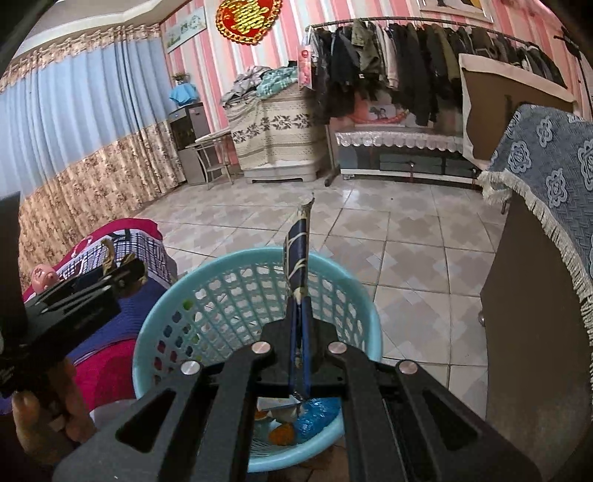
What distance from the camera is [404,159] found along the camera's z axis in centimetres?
151.8

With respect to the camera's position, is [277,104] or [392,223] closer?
[392,223]

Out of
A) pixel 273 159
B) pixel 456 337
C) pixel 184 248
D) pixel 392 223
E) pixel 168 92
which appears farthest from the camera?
pixel 168 92

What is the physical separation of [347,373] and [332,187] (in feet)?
5.722

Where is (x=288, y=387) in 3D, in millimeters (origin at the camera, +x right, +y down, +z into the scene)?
(-3, 48, 65)

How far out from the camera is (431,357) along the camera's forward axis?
1.806 ft

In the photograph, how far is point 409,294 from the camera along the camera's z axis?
77.6 centimetres

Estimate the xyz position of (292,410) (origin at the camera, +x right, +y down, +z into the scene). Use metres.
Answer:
(-0.008, 0.261, 0.287)

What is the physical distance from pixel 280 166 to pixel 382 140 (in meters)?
0.877

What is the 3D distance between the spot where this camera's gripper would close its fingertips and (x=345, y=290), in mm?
109

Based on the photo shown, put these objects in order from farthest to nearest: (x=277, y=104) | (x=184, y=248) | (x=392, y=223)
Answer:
(x=277, y=104), (x=184, y=248), (x=392, y=223)

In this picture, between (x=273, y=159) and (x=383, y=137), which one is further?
(x=273, y=159)

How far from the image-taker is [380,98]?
1566mm

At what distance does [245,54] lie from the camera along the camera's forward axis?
5.749 ft

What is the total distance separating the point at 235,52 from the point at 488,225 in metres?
2.759

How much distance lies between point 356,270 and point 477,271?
0.561 meters

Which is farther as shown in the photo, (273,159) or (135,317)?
(273,159)

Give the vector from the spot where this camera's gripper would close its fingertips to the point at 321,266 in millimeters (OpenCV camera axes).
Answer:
(26, -10, 124)

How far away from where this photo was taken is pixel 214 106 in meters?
2.275

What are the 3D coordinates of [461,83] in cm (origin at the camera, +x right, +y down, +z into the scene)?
(105.9, -102.7, 90.6)

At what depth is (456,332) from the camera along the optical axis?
58.8 centimetres

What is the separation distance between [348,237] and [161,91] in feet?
9.826

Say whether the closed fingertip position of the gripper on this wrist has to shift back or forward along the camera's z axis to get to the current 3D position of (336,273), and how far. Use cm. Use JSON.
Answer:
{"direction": "forward", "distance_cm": 10.6}

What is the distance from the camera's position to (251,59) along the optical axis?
69.88 inches

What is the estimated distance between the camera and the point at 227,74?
196.7cm

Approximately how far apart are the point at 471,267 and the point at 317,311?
891mm

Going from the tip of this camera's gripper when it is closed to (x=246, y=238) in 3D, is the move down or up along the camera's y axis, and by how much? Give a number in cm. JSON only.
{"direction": "up", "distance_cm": 6.5}
